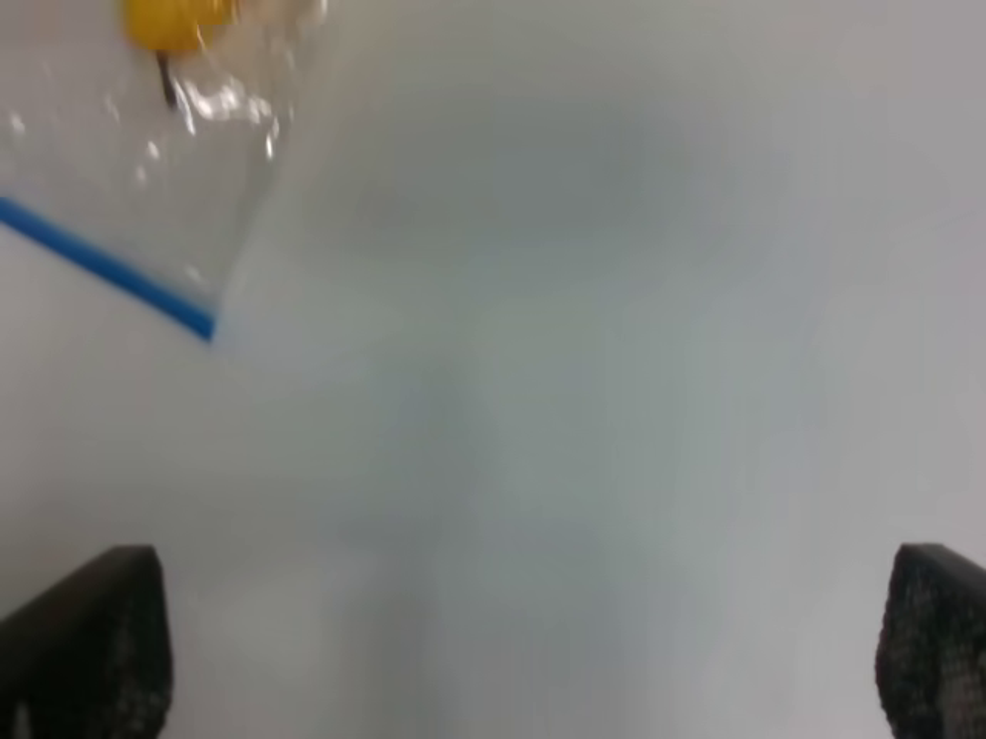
left/right distance from the fingertips to the pear at pixel 170,23 -> Left 12.2 centimeters
How far should the end effector advance along its axis to be level with the pear at pixel 170,23? -> 30.4 centimeters
wrist view, how much up or down to line the jaws with the pear at pixel 170,23? -> Up 5.6 centimeters
